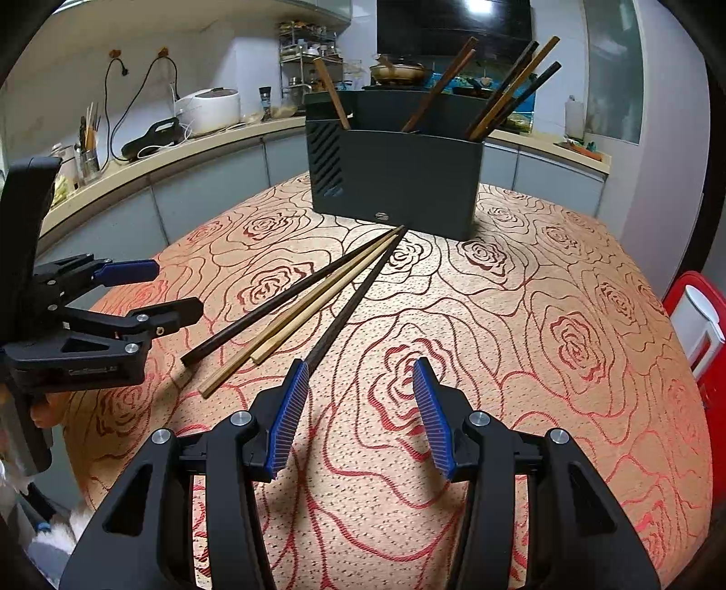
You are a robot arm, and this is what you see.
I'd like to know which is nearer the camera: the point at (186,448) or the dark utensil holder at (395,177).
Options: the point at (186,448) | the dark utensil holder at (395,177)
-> the point at (186,448)
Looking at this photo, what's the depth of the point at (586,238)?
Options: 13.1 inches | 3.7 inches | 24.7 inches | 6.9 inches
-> 13.1 inches
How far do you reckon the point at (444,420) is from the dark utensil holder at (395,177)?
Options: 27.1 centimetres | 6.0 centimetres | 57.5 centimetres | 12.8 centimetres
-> 27.1 centimetres
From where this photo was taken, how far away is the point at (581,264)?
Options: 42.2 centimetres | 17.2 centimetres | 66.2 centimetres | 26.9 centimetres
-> 26.9 centimetres
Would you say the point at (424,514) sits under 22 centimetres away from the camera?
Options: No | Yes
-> Yes
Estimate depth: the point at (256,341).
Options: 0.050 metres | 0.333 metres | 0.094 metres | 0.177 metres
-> 0.177 metres
